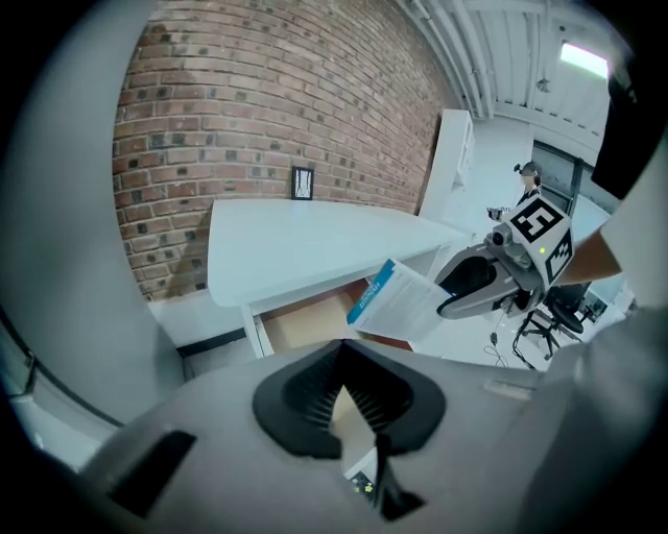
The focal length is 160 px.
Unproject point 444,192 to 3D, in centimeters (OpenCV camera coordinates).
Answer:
(103.0, -71.1, 131.5)

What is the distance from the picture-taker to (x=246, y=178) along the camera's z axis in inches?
21.07

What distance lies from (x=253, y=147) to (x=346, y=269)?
64.9 cm

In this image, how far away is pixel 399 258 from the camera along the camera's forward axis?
0.285m

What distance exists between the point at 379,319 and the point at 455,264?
0.145m

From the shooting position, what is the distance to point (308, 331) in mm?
370

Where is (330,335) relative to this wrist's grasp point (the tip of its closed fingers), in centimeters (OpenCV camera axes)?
(-3.2, 13.1, 27.7)

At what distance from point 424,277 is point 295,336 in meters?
0.315

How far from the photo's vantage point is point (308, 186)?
0.709 meters

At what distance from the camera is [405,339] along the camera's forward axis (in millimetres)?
197

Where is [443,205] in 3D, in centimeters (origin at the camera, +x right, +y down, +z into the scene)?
(102.9, -58.2, 135.9)

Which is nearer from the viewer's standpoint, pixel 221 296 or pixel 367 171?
pixel 221 296

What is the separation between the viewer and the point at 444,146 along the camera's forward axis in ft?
3.865

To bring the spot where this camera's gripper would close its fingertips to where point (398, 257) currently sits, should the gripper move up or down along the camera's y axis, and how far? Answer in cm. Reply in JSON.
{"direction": "up", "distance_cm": 6.7}

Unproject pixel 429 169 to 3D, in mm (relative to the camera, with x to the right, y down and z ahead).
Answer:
(994, -1052, 1457)

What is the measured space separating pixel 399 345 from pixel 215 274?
0.419m

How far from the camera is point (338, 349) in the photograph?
0.341ft

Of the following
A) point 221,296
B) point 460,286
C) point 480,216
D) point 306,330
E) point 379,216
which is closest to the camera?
point 221,296

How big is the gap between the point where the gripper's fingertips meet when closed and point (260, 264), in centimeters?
12.6

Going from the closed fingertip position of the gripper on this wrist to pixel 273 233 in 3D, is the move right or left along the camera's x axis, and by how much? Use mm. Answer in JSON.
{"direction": "left", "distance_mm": 126}

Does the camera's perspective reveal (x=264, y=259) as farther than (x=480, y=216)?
No

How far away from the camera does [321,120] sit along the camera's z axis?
1.946ft

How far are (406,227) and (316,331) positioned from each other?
0.480m

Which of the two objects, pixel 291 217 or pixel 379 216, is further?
pixel 379 216

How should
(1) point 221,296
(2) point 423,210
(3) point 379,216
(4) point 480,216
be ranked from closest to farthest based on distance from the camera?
(1) point 221,296 < (3) point 379,216 < (2) point 423,210 < (4) point 480,216

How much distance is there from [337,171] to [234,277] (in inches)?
33.26

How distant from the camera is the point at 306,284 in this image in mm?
163
